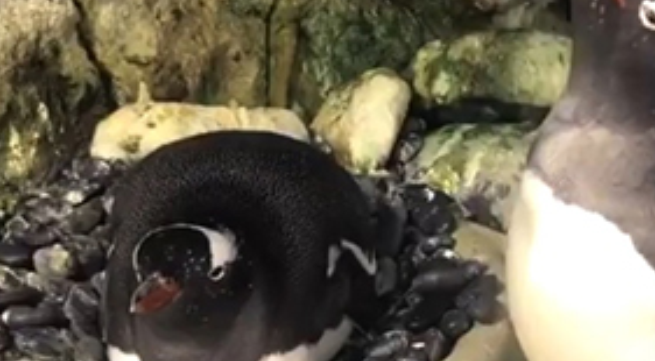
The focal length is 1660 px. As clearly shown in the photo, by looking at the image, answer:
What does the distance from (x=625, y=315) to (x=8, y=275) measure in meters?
1.17

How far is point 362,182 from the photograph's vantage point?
267cm

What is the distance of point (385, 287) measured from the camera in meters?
2.44

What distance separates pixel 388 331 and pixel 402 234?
30cm

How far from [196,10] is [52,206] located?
0.51 metres

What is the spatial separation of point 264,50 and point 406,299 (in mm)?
842

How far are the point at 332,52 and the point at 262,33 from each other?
6.0 inches

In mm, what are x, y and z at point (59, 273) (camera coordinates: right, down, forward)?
(-397, 139, 2503)

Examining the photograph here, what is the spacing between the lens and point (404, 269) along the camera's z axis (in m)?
2.51

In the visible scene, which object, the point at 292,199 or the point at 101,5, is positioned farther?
the point at 101,5

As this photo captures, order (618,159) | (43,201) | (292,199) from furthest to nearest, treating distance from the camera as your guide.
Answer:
(43,201)
(292,199)
(618,159)

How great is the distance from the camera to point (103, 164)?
2.79 meters

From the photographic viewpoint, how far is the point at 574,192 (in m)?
1.63

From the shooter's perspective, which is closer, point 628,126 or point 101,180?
point 628,126

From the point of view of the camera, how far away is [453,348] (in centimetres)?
223

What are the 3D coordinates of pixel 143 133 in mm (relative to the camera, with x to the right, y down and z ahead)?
(-306, -77, 2816)

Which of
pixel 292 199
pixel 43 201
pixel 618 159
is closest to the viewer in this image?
pixel 618 159

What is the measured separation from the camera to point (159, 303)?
6.63 feet

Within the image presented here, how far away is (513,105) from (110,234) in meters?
0.97

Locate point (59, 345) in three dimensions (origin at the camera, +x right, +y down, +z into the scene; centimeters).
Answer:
(-37, 23, 233)

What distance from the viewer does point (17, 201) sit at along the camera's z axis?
9.22 feet

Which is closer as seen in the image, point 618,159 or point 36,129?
point 618,159

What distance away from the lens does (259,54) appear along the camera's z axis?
311cm
